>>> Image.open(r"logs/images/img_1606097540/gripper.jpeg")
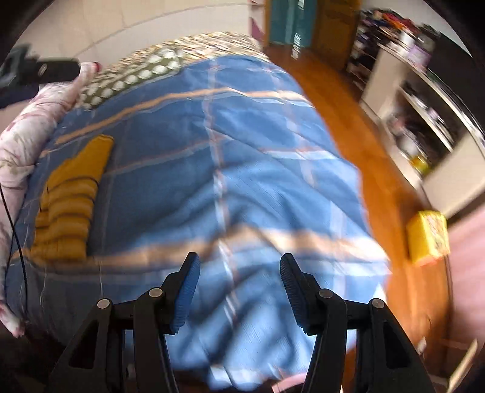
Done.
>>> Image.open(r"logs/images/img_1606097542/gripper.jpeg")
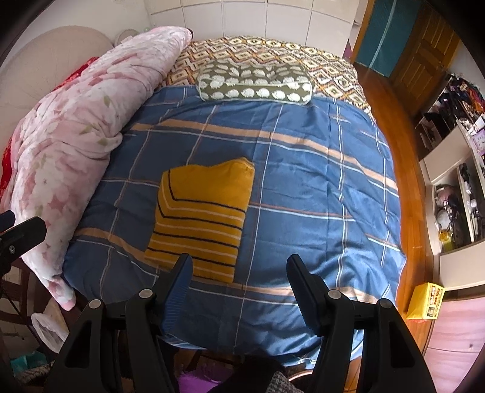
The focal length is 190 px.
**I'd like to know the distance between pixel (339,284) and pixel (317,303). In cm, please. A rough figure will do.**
Approx. 40 cm.

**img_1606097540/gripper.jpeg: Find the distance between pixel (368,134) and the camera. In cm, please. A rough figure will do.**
Approx. 110 cm.

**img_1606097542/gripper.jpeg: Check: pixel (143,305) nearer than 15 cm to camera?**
Yes.

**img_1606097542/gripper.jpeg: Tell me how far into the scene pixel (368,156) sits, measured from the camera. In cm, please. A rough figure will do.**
Approx. 51 cm.

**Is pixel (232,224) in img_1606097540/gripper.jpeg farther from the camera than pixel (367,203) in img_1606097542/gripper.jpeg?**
No.

